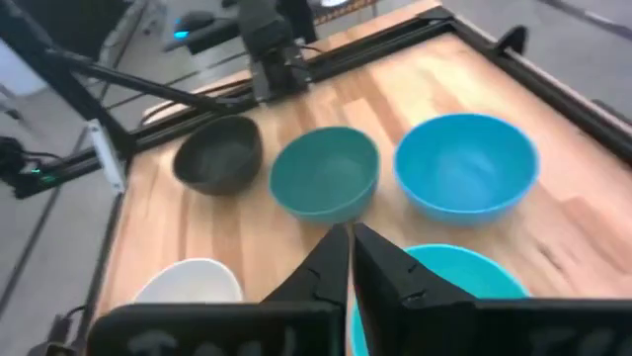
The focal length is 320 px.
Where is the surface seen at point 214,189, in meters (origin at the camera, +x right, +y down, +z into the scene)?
(-0.152, 0.015, 0.477)

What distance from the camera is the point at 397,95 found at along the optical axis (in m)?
0.577

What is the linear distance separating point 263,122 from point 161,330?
62.7cm

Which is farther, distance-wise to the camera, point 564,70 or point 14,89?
point 14,89

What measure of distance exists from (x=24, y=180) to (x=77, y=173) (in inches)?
4.17

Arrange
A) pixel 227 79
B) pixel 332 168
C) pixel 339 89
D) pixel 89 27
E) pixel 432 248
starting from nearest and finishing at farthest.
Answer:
pixel 432 248 → pixel 332 168 → pixel 339 89 → pixel 227 79 → pixel 89 27

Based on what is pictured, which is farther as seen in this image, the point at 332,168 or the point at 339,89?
the point at 339,89

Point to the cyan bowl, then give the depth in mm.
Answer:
[464,277], 301 mm

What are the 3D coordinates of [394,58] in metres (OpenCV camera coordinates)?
(0.158, -0.246, 0.652)

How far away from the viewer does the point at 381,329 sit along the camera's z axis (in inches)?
2.85

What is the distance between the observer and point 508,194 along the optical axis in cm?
36.2

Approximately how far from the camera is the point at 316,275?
6.8 centimetres

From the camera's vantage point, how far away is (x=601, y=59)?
1.698 metres

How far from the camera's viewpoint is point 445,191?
0.412m

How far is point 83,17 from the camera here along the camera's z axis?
300.3 centimetres

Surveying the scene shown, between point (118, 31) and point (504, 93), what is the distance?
448.8 centimetres

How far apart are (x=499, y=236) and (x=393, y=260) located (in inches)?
13.83

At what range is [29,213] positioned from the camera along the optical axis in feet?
6.696
